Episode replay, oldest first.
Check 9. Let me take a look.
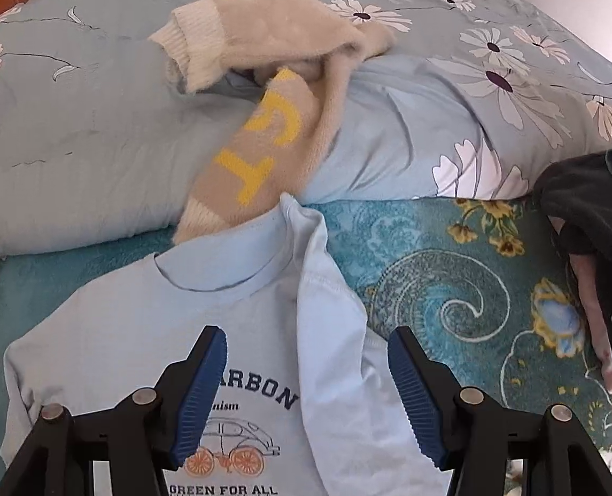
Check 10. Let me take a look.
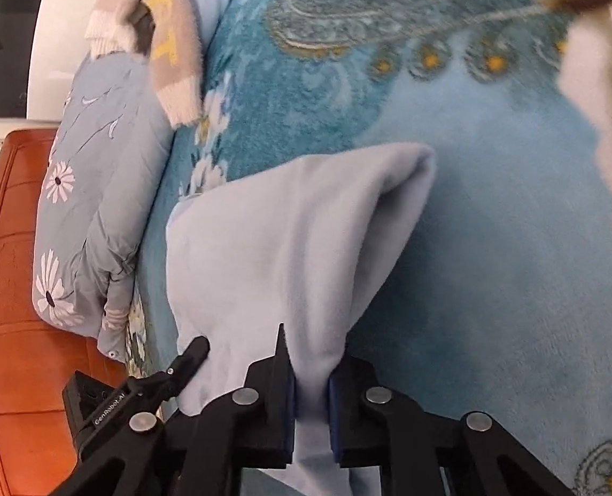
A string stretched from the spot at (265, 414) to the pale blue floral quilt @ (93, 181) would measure 89.1 centimeters.
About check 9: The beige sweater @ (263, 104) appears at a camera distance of 31.7 centimeters.
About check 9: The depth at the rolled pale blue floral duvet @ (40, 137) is 40.4 centimeters.
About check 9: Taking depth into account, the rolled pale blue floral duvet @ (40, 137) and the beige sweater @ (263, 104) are 42.3 centimeters apart.
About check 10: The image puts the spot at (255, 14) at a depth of 21.9 centimeters.
